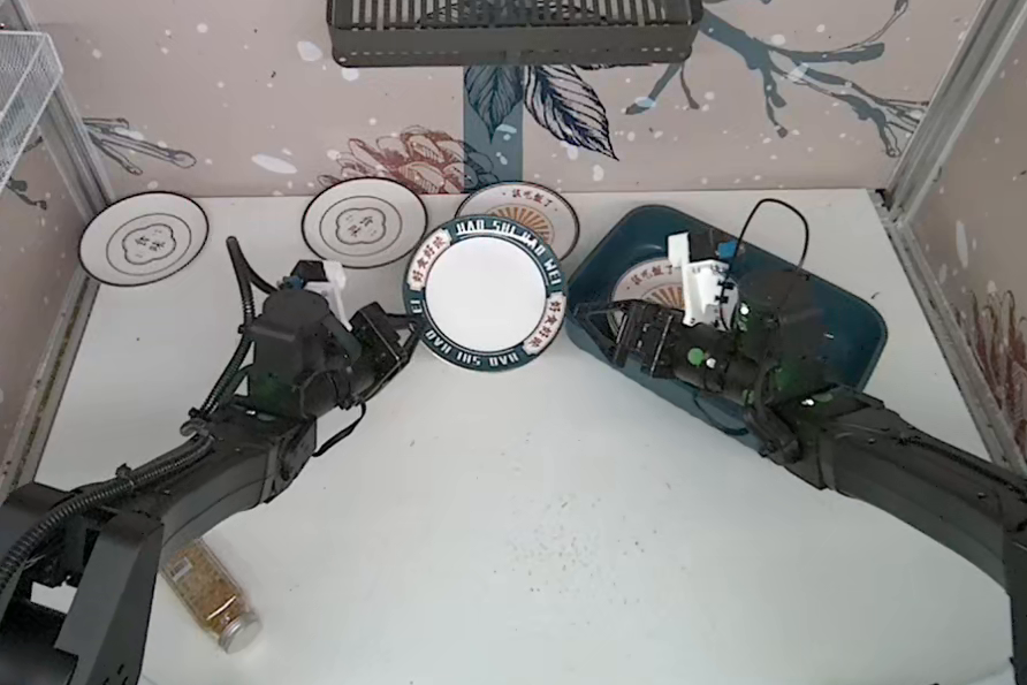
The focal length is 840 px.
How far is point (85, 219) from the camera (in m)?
1.210
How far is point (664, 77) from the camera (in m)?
1.127
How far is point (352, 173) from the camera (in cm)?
123.0
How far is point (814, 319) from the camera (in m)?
0.668
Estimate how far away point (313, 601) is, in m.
0.866
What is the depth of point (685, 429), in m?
0.987
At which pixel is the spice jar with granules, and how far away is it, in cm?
(217, 606), 81.7 cm
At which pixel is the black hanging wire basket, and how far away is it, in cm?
(634, 2), 95.2 cm
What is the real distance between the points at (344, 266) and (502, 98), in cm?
31.6
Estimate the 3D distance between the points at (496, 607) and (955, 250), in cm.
78.4
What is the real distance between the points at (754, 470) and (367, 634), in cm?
46.5
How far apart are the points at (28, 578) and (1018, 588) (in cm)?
56.8
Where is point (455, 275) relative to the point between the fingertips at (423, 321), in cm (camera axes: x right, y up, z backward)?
3.4, 4.9, -2.8
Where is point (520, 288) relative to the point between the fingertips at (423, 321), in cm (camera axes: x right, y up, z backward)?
10.6, 3.5, -2.8
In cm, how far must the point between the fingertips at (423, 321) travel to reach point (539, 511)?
25.0
